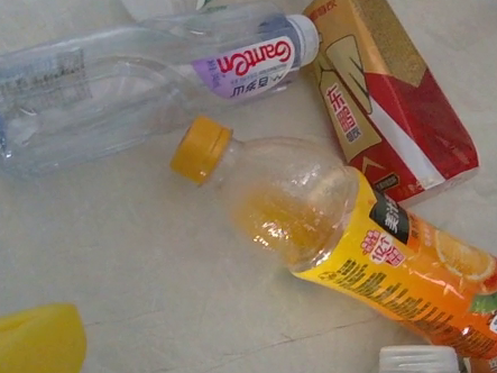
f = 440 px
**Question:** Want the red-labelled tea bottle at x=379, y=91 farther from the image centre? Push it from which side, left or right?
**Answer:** left

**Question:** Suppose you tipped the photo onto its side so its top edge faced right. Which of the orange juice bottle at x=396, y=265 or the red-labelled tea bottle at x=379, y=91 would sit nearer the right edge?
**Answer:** the red-labelled tea bottle

